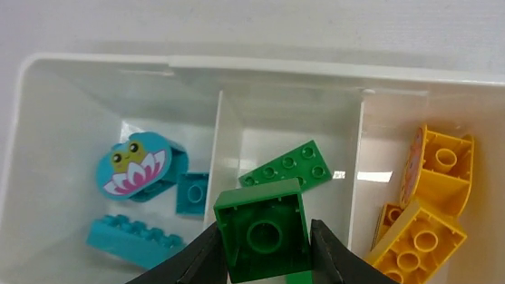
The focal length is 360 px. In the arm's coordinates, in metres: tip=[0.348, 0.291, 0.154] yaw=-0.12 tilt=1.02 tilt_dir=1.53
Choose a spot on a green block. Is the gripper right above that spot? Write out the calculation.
Green block: pixel (259, 218)
Spot straight below the gripper: (270, 228)
Error right in the picture: about -0.001 m
Error up in the picture: about 0.004 m
Picture right, in the arm's axes = (cos(yaw), sin(yaw)) = (cos(-0.12), sin(-0.12)) = (0.993, -0.120)
Picture up, in the arm's axes = (-sin(yaw), cos(yaw)) = (0.120, 0.993)
Move = error right * picture right + error up * picture up = -0.001 * (0.993, -0.120) + 0.004 * (0.120, 0.993) = (-0.001, 0.004) m
Goal = tip + move = (0.348, 0.291) + (-0.001, 0.004) = (0.347, 0.295) m
Distance to move = sqrt((-0.001)^2 + 0.004^2) = 0.004 m
Lined up (within 0.02 m)? 0.004 < 0.02, so yes
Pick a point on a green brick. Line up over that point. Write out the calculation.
Green brick: pixel (297, 283)
Spot straight below the gripper: (270, 228)
Error right in the picture: about 0.001 m
Error up in the picture: about -0.035 m
Picture right, in the arm's axes = (cos(yaw), sin(yaw)) = (cos(-0.12), sin(-0.12)) = (0.993, -0.120)
Picture up, in the arm's axes = (-sin(yaw), cos(yaw)) = (0.120, 0.993)
Move = error right * picture right + error up * picture up = 0.001 * (0.993, -0.120) + (-0.035) * (0.120, 0.993) = (-0.003, -0.035) m
Goal = tip + move = (0.348, 0.291) + (-0.003, -0.035) = (0.345, 0.256) m
Distance to move = sqrt((-0.003)^2 + (-0.035)^2) = 0.035 m
Lined up to begin with (within 0.02 m)? 0.035 >= 0.02, so no
